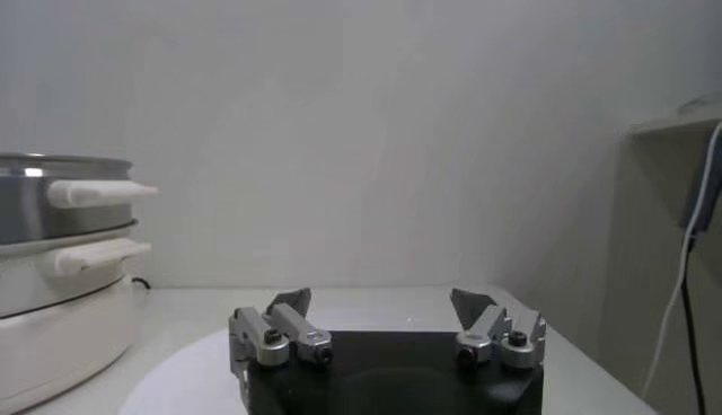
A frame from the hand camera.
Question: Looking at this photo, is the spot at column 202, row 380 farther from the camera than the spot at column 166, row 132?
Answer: nope

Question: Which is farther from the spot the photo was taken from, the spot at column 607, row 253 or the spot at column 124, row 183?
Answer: the spot at column 607, row 253

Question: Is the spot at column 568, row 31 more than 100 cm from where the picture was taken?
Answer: nope

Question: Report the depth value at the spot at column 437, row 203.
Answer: 67.0 cm

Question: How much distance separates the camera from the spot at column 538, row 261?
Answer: 68.0 cm

